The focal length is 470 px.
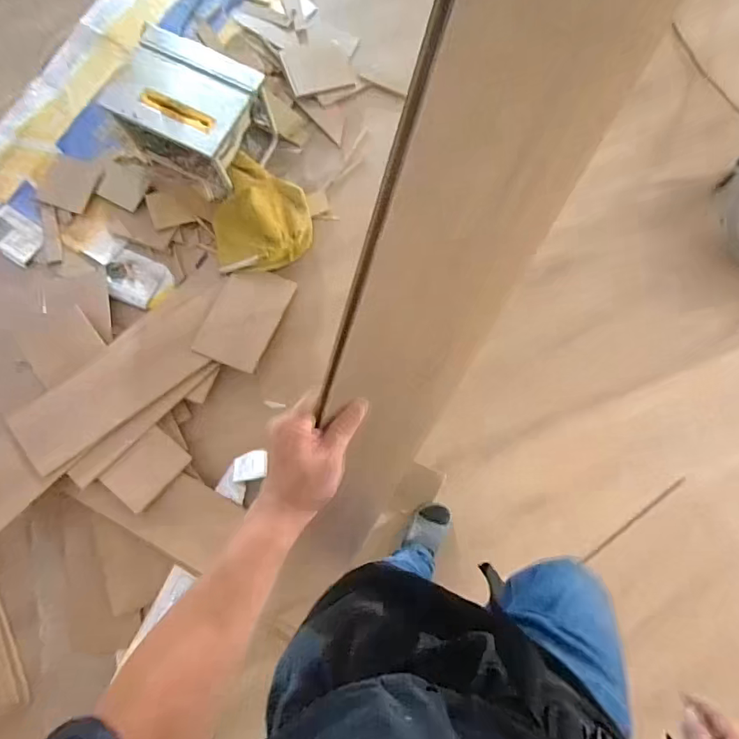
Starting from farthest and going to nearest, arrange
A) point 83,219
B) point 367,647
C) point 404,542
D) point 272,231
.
point 83,219 → point 272,231 → point 404,542 → point 367,647

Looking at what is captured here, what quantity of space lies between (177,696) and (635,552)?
1481mm

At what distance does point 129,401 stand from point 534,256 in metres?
1.313

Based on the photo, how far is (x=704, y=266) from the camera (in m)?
1.452

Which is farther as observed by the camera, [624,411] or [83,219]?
[83,219]

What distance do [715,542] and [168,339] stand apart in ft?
5.852

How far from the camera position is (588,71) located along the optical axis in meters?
1.749

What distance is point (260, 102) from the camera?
58.74 inches

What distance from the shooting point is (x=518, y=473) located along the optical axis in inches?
57.79

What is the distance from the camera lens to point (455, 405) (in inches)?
57.74

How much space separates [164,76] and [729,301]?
183.0cm

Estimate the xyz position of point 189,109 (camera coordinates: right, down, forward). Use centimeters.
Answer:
(-53.2, -77.0, 140.1)

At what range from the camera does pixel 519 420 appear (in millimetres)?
1482

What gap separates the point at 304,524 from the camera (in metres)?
0.425

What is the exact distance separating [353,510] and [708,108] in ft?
6.227

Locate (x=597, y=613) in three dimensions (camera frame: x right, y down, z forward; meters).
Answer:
(0.344, 0.369, 0.715)

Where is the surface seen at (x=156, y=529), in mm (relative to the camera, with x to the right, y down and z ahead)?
(-625, 468, 1385)

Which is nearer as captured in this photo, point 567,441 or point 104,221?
point 567,441

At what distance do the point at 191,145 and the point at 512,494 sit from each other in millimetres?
1433

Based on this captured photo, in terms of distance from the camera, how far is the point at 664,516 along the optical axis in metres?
1.442

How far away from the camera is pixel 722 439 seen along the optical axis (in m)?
1.440

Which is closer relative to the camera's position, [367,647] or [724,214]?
[367,647]

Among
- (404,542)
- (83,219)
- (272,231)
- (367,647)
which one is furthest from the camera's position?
(83,219)
